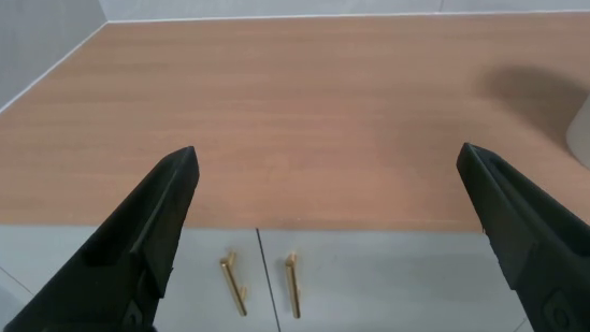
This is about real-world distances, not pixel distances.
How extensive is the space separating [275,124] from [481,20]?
1.908 ft

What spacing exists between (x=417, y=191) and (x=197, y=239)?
10.16 inches

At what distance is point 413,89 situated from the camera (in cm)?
56.7

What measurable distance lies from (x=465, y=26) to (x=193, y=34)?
1.945 feet

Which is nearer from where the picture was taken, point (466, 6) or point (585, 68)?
point (585, 68)

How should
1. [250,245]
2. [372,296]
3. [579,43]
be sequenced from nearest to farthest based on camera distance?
[250,245]
[372,296]
[579,43]

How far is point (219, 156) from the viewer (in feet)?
1.519

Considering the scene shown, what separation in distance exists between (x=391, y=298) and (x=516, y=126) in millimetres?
308

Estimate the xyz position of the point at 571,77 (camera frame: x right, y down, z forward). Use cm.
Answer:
(46.6, -14.9, 57.7)

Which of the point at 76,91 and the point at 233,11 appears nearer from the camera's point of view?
the point at 76,91

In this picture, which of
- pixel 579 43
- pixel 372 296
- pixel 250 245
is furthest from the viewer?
pixel 579 43

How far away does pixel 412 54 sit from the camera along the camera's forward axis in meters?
0.663

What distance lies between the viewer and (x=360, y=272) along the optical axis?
1.500 feet

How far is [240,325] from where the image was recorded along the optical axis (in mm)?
627

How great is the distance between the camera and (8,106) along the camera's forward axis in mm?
583

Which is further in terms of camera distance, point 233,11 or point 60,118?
point 233,11

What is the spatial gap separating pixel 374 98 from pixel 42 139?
19.57 inches

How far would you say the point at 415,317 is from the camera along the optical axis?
57.9cm

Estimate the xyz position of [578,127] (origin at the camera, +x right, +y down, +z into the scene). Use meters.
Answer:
(0.361, -0.049, 0.434)

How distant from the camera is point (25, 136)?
52.0 cm

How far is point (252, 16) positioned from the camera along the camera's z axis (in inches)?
32.58

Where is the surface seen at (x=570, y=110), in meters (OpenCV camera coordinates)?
(0.410, -0.083, 0.509)

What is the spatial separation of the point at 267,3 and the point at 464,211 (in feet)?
2.126
